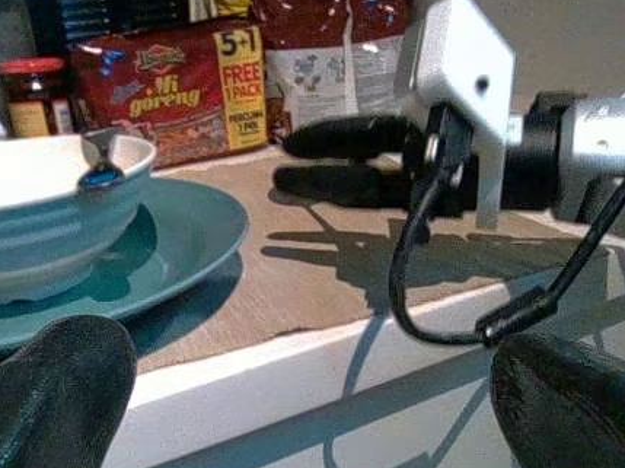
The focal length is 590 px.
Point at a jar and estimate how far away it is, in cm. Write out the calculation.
Position in the image: (35, 80)
Edges: (9, 101), (67, 92)
Apparent size = √((67 - 9)² + (101 - 92)²) = 59 px
Real size ≈ 5.6 cm
Distance from the camera = focal length × real size / apparent size = 590 × 5.6 / 59 = 56.0 cm
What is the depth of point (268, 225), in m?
0.415
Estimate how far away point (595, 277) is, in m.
0.345
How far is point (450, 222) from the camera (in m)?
0.398
